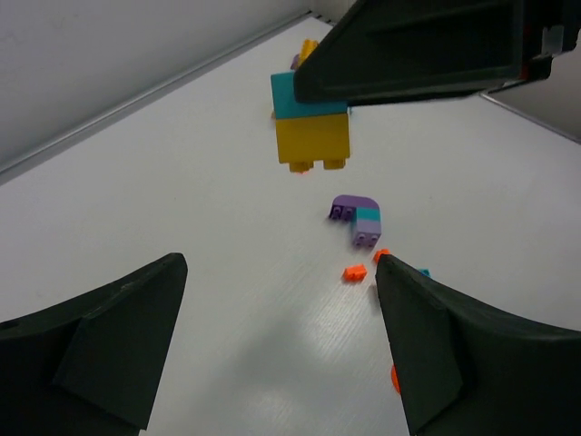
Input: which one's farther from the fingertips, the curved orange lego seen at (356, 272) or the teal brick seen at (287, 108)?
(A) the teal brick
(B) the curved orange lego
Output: (B) the curved orange lego
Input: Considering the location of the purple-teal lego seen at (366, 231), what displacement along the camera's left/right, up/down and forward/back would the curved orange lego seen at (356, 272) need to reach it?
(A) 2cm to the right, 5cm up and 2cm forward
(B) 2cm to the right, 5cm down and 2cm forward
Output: (A) 2cm to the right, 5cm up and 2cm forward
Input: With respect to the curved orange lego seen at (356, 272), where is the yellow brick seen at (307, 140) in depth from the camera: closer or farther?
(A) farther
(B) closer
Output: (B) closer
